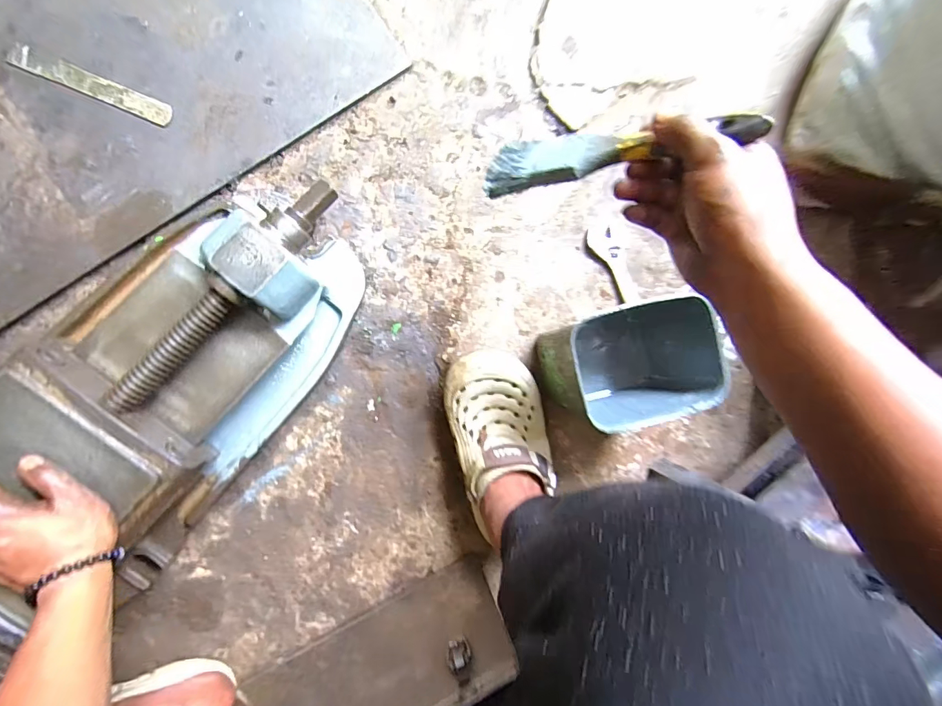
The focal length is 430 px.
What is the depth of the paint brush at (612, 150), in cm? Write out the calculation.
Opposite edges: (485, 174), (767, 116)
Physical size across the view ≈ 20.7 cm
Apparent size = √((767 − 485)² + (174 − 116)²) = 288 px
Distance from the camera = focal length × physical size / apparent size = 430 × 20.7 / 288 = 30.9 cm
